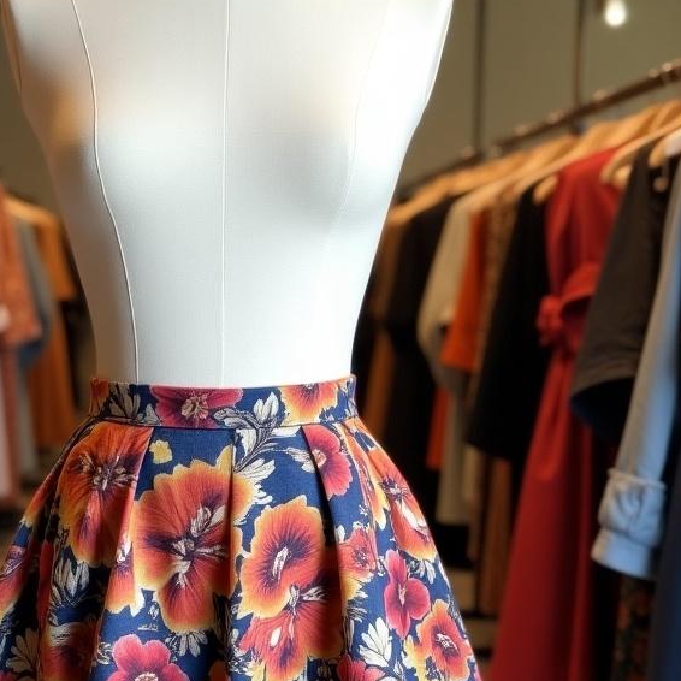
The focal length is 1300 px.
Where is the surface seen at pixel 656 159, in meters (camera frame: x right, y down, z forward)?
(0.45, -0.25, 1.92)

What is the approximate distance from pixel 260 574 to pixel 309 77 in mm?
397

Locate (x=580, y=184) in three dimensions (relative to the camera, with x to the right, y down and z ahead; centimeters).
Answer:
(41, -27, 232)

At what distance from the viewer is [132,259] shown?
1.05m

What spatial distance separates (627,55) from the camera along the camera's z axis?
21.5 feet

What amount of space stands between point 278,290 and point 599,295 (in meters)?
0.99

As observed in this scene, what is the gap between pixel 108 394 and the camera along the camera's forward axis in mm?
1088

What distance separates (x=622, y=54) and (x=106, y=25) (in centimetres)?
580

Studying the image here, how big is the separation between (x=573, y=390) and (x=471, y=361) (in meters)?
1.05

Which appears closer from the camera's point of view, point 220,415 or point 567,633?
point 220,415

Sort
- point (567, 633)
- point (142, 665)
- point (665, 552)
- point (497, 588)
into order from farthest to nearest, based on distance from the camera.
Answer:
point (497, 588) → point (567, 633) → point (665, 552) → point (142, 665)

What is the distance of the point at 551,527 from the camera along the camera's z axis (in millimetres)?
2276

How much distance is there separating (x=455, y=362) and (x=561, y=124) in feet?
1.94

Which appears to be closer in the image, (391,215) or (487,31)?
(391,215)

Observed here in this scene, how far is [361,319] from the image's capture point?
421cm

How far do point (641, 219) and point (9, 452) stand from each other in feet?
7.70

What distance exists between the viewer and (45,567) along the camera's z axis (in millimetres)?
1065

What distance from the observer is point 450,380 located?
313cm

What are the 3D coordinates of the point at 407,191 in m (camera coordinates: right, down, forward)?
(0.25, -0.55, 4.97)

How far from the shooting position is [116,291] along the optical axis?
1070 millimetres

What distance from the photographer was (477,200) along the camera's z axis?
3101mm

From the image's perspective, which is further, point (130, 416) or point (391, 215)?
point (391, 215)

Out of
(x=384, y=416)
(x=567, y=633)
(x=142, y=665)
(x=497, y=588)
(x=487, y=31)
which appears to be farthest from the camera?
(x=487, y=31)
